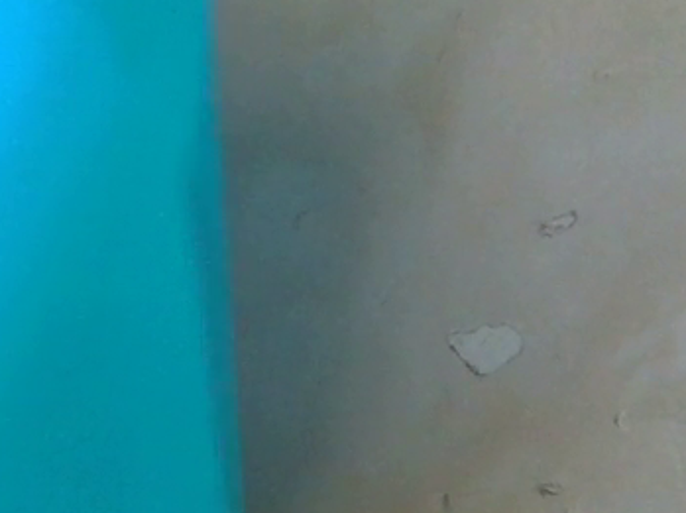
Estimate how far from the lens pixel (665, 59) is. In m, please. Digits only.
0.092
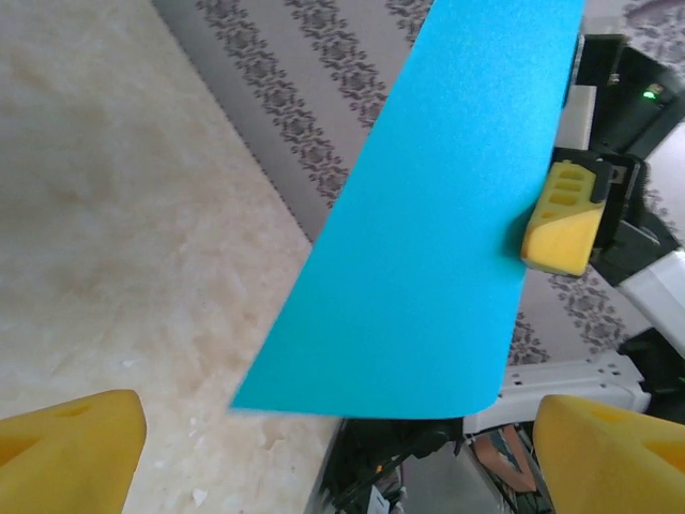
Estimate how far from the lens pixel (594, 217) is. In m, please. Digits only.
0.175
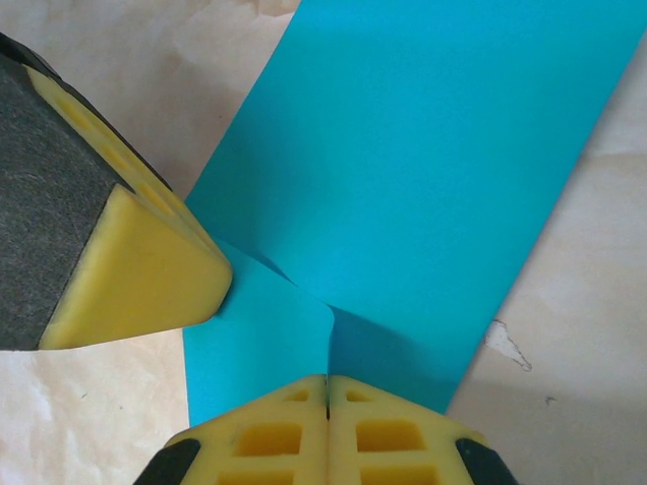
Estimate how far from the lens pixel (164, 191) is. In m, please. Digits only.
0.111
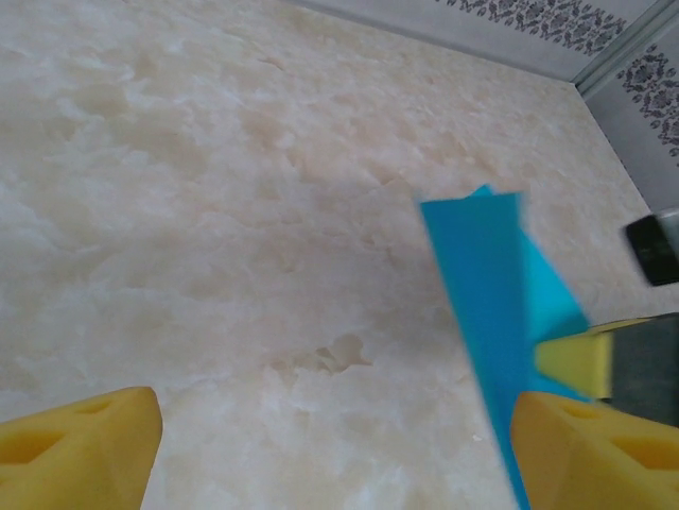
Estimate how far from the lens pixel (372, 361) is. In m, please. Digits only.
0.324
